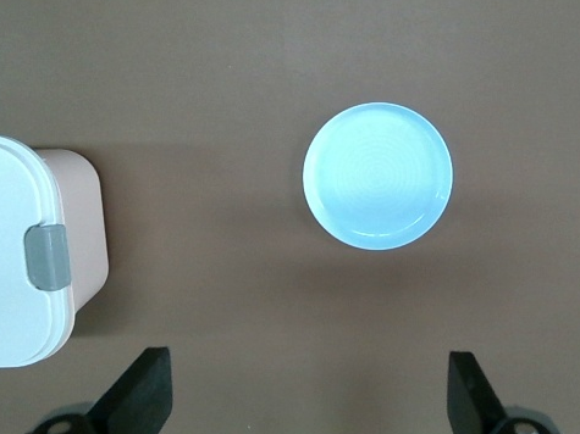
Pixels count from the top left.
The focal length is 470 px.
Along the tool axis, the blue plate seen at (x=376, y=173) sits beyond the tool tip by 44.0 centimetres.
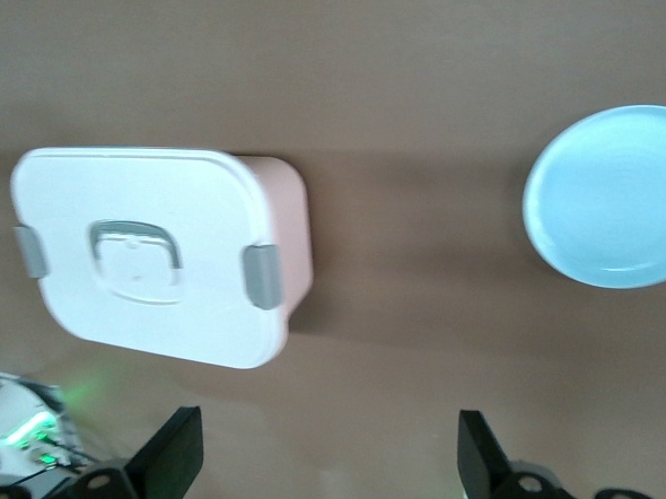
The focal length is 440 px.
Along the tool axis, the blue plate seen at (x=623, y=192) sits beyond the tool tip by 28.5 centimetres.
